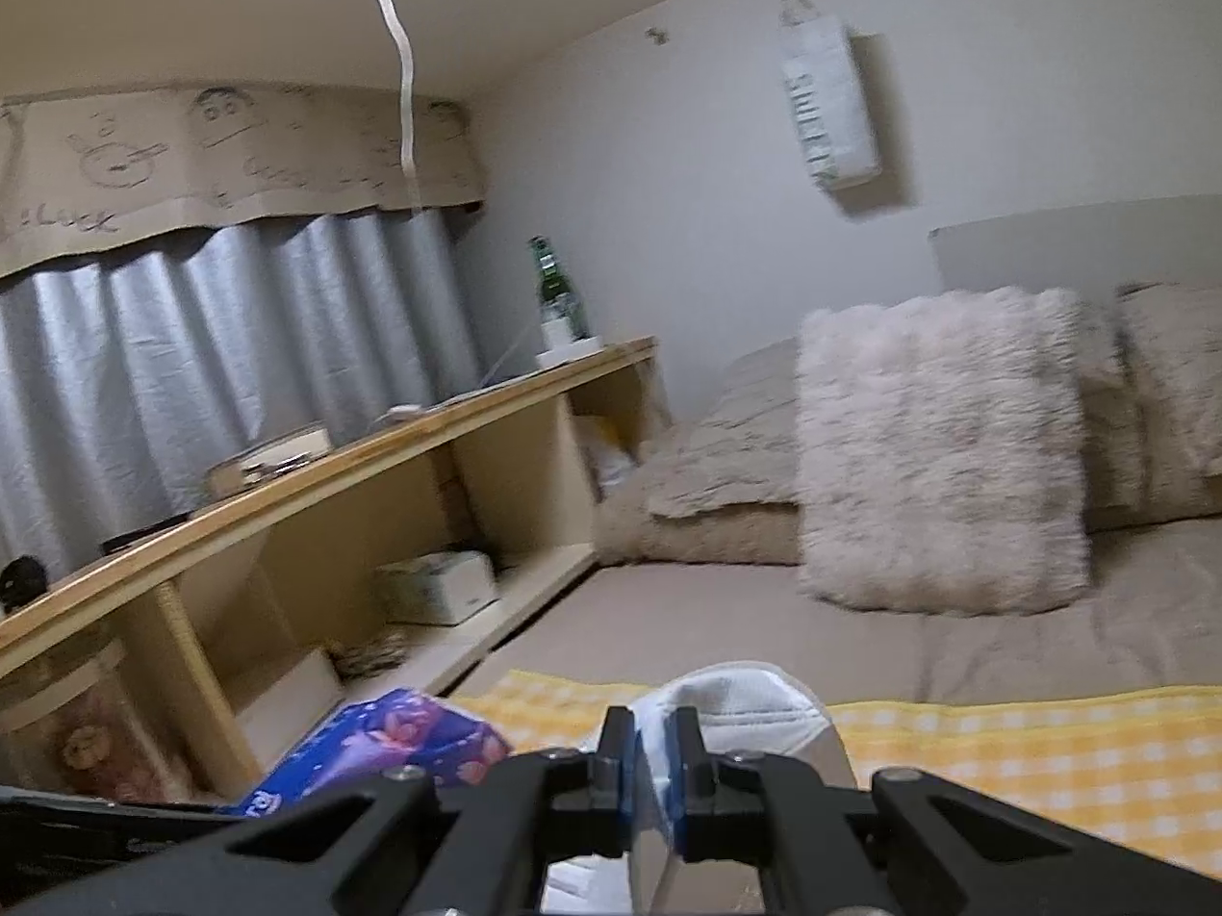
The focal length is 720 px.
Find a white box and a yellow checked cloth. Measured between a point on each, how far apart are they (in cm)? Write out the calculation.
White box: pixel (445, 587), depth ≈ 93.5 cm
Yellow checked cloth: pixel (1205, 795), depth ≈ 36.9 cm
Difference across the image ≈ 67.4 cm
Depth difference = 93.5 − 36.9 = 56.6 cm
Total distance = √(difference across the image² + depth difference²) = √(67.4² + 56.6²) = 88.0 cm
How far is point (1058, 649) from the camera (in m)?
0.601
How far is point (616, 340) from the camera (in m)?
1.387
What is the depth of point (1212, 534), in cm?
67.8
